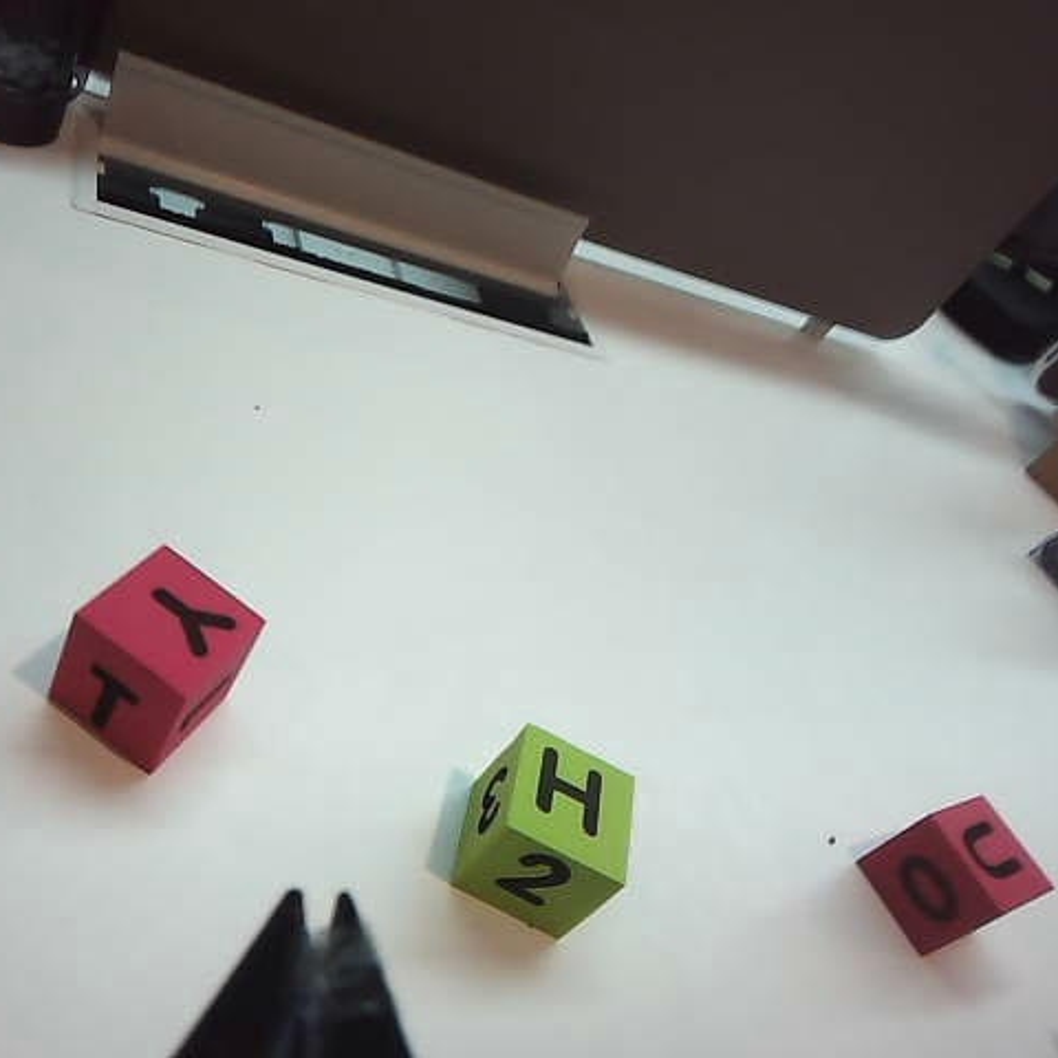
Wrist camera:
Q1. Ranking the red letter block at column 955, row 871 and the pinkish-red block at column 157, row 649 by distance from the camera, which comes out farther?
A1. In this photo, of the red letter block at column 955, row 871 and the pinkish-red block at column 157, row 649, the more distant one is the red letter block.

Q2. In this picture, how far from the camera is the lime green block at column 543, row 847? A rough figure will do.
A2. By my estimate, the lime green block at column 543, row 847 is 37 cm from the camera.

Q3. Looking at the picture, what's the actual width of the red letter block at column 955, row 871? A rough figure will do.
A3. The red letter block at column 955, row 871 measures 7 cm across.

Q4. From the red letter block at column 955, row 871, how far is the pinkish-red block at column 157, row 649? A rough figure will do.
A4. The estimated distance from the pinkish-red block at column 157, row 649 to the red letter block at column 955, row 871 is 37 cm.

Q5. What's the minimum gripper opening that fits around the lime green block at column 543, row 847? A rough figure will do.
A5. For the lime green block at column 543, row 847, the width is 7 cm.

